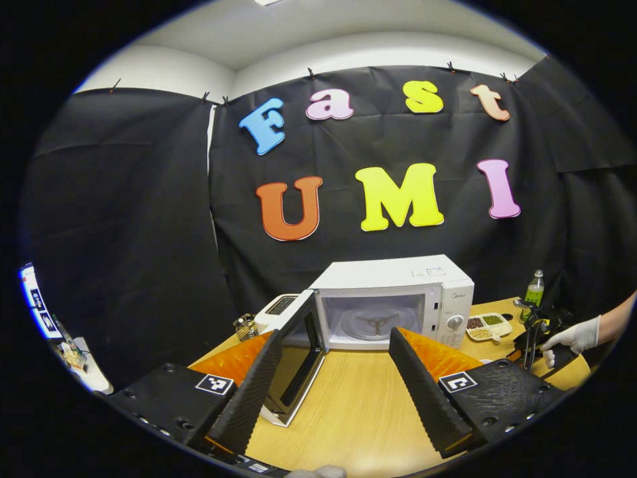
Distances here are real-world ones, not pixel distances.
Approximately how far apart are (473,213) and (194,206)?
1.195m

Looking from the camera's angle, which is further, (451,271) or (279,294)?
(279,294)

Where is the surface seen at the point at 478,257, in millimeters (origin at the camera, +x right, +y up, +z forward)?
(642, -86, 675)

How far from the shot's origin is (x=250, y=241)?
913mm

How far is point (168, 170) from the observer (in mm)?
739

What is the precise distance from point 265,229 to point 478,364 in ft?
2.944

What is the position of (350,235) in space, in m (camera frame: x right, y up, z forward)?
(0.126, 0.016, 0.826)

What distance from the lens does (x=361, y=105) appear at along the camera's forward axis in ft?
2.480

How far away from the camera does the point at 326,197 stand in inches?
32.99

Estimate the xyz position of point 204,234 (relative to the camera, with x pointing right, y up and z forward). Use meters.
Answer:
(-0.533, 0.024, 0.883)

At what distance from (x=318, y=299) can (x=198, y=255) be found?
0.660 meters

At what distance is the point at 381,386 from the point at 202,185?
1102mm

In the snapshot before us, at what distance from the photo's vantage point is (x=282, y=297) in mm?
646

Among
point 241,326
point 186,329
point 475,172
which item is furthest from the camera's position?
point 186,329

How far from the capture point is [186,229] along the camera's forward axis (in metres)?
0.812

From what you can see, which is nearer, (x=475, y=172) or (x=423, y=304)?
(x=423, y=304)

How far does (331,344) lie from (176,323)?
2.267 feet

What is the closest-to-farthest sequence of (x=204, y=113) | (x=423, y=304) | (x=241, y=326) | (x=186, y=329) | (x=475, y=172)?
1. (x=423, y=304)
2. (x=241, y=326)
3. (x=475, y=172)
4. (x=186, y=329)
5. (x=204, y=113)

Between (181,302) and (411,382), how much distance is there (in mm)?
957

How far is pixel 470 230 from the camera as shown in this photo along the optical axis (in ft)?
2.219

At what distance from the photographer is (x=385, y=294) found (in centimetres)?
43.4

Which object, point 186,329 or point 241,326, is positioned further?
point 186,329

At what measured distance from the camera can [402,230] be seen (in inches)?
30.57
